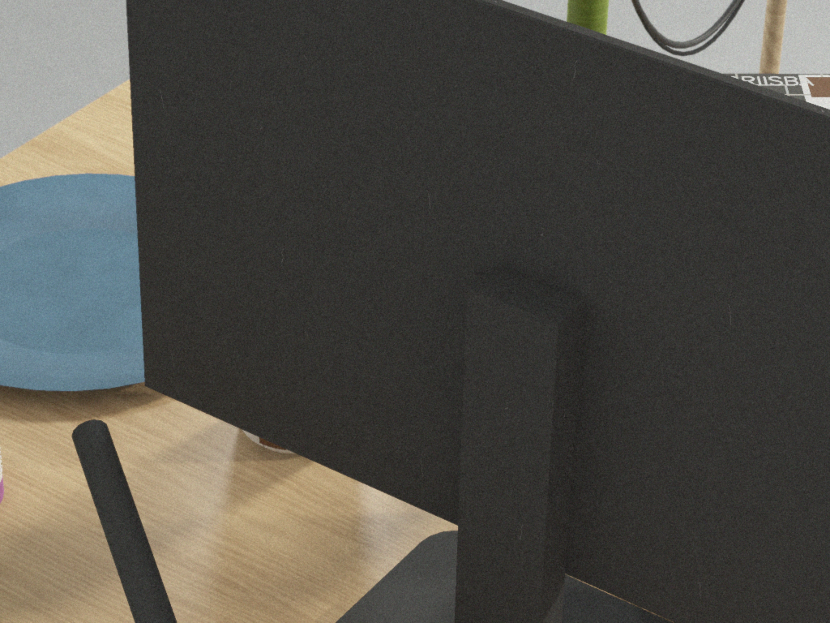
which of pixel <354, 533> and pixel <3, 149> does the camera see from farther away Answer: Pixel <3, 149>.
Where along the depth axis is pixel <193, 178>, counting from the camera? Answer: About 1.45 m.
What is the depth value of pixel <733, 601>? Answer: About 1.37 m.
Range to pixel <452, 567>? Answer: About 1.56 m.
